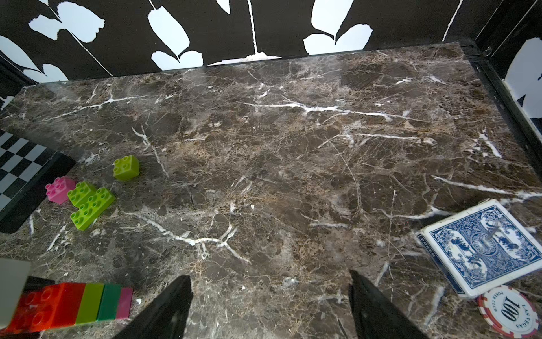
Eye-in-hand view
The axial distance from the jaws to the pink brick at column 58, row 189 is 0.21m.
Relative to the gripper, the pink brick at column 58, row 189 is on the left.
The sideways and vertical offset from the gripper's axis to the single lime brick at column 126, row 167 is 0.24m left and 0.05m down.
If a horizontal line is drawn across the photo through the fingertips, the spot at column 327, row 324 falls below it.
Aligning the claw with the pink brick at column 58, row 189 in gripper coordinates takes 0.36m left and 0.08m down.
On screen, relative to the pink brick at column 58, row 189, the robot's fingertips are lower.
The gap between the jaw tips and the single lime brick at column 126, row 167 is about 0.34m.
